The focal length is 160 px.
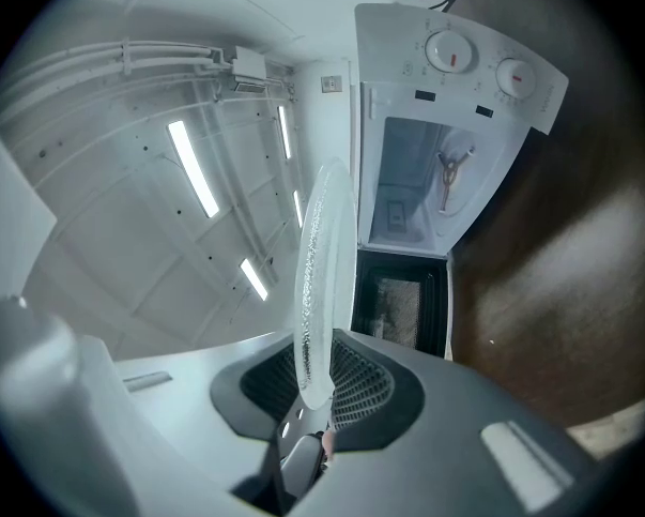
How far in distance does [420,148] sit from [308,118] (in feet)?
17.171

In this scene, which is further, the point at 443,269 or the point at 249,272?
the point at 249,272

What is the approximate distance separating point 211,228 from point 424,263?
3467mm

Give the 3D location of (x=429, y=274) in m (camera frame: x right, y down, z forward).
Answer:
(0.261, 0.041, 0.354)

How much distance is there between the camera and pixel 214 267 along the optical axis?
3.010 meters

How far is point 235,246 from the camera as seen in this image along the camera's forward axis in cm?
352.2

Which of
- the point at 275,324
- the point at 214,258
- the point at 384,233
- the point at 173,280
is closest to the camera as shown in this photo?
the point at 384,233

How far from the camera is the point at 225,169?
261.1 cm

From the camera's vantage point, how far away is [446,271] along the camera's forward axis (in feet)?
1.112

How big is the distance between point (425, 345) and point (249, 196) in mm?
4079

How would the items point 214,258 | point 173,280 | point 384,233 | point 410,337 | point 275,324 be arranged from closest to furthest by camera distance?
point 410,337
point 384,233
point 173,280
point 214,258
point 275,324

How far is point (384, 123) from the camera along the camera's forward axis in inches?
6.16

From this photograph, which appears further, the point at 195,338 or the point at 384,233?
the point at 195,338

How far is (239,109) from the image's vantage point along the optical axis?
2.359m

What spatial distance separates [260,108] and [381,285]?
15.679 feet

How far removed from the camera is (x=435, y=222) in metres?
0.365

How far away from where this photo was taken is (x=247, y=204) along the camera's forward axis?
3262 millimetres

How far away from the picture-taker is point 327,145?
14.321 feet

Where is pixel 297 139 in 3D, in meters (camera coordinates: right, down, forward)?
(-0.783, -3.737, 4.360)

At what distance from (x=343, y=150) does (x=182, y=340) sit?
247.93 inches

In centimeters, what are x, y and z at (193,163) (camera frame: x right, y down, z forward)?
(-151.3, -109.1, 140.9)

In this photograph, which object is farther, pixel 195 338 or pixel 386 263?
pixel 195 338

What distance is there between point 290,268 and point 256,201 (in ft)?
8.881
